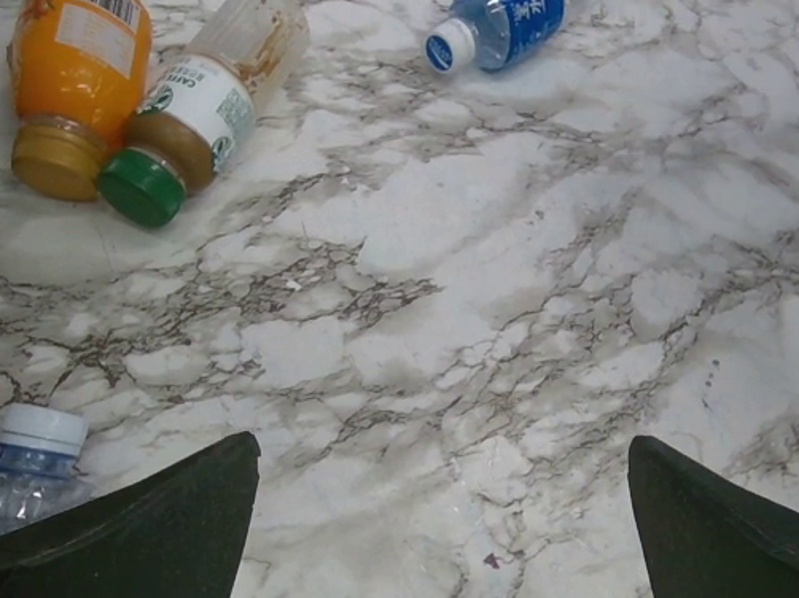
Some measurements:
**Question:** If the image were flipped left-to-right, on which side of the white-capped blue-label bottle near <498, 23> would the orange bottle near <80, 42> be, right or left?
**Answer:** right

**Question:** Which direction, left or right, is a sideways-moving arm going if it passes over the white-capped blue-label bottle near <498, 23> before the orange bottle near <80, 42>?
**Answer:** left

